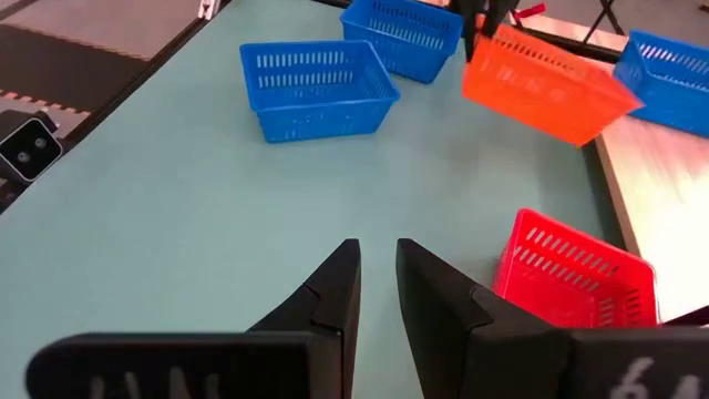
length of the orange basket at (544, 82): 137 millimetres
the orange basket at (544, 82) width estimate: 76 millimetres
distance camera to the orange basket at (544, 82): 312 millimetres
